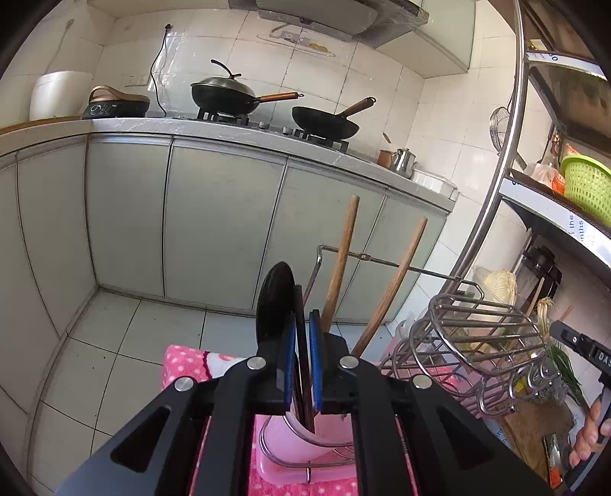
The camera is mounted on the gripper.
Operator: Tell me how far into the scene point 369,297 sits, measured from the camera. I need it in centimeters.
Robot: 109.7
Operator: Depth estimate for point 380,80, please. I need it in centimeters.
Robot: 104.6
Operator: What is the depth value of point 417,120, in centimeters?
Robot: 116.3
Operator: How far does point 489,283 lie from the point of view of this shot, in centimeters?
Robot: 42.1
